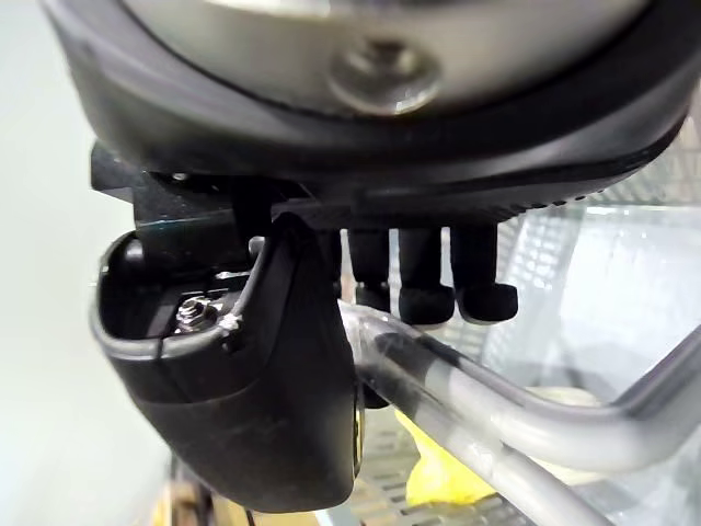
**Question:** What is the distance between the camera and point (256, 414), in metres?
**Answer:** 0.062 metres

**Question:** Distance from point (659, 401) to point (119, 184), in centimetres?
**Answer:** 11.6 centimetres

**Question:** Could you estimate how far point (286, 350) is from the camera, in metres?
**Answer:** 0.063 metres

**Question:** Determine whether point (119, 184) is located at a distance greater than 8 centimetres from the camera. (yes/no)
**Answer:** no

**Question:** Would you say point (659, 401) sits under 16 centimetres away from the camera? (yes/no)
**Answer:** yes

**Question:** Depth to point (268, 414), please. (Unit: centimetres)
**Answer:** 6.3 centimetres

